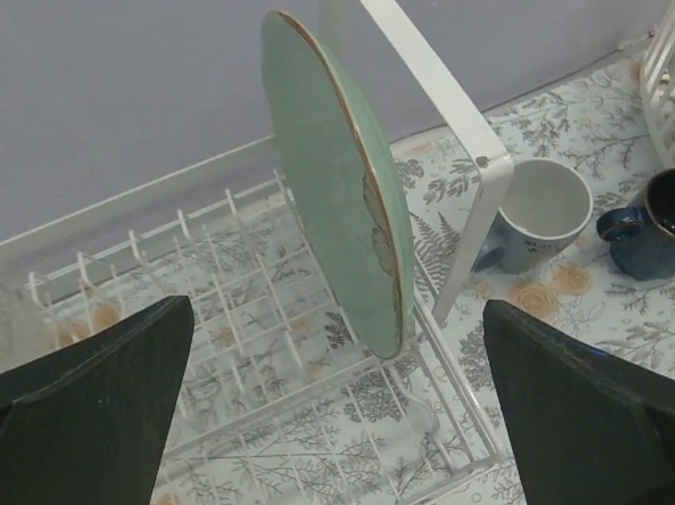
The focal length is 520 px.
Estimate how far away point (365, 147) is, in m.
0.21
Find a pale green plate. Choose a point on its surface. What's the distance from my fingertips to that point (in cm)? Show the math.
Where the fingertips would meet: pixel (336, 310), depth ≈ 14.9 cm
Pale green plate: pixel (305, 86), depth ≈ 25.9 cm
Ahead = object depth - fingertip depth = 25.9 - 14.9 = 11.0 cm
Right of the fingertips ≈ -1.6 cm
Down from the fingertips ≈ -9.8 cm
Straight-line distance = √(ahead² + right² + down²) = √(11.0² + (-1.6)² + (-9.8)²) = 14.8 cm
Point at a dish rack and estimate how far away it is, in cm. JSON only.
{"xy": [308, 442], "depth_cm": 38.5}
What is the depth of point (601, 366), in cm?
9.4
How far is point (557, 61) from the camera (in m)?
0.53
